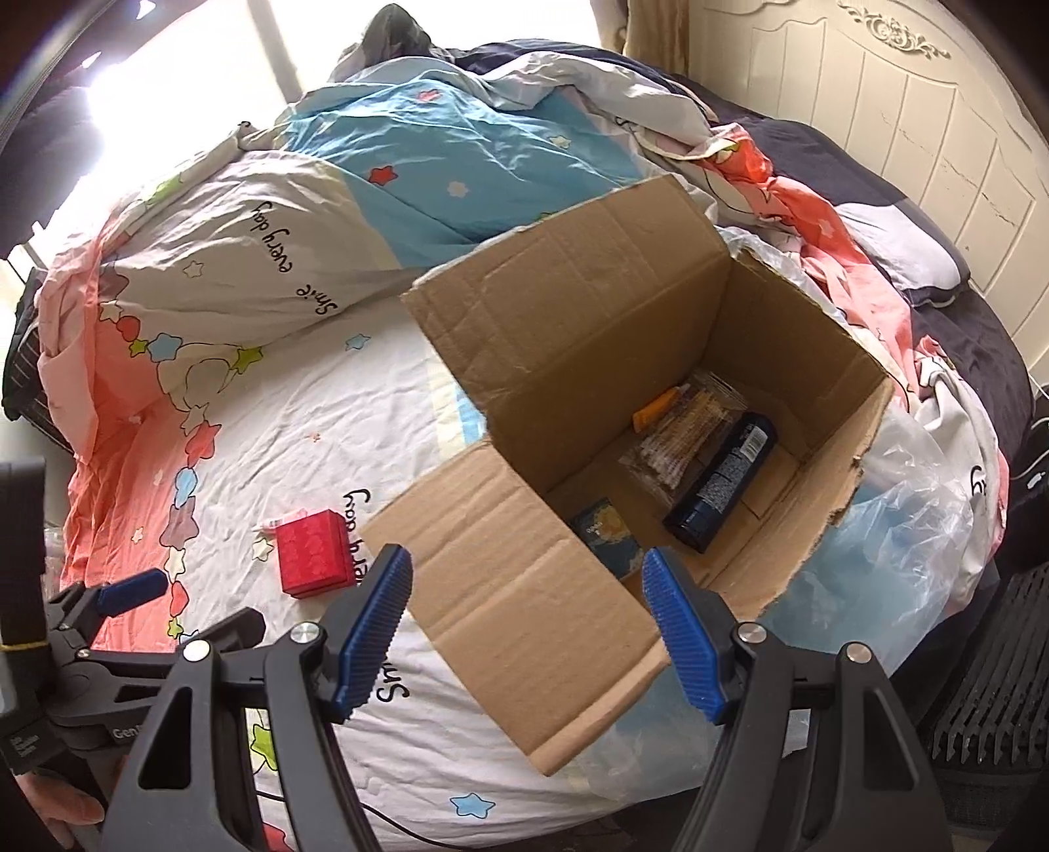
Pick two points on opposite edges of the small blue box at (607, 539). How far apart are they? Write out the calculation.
True size ≈ 6.3 cm
Endpoints: (586, 508), (631, 573)
Size in pixels = √((631 − 586)² + (573 − 508)²) = 79 px
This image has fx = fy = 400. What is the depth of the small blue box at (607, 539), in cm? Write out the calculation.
Distance from the camera = focal length × true size / size in pixels = 400 × 6.3 / 79 = 31.9 cm
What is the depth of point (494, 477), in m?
0.195
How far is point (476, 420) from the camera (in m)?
0.406
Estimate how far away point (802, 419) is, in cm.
31.0
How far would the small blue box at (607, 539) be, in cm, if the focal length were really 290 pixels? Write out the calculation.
Distance from the camera = focal length × true size / size in pixels = 290 × 6.3 / 79 = 23.1 cm
